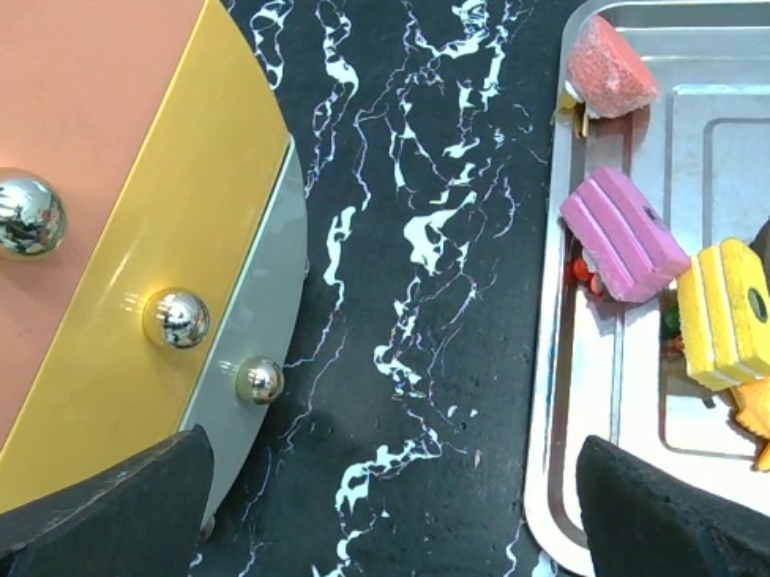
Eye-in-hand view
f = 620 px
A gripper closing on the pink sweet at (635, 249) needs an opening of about 0.039 meters.
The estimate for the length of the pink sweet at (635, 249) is 0.069 meters.
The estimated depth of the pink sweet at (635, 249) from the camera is 0.300 meters.
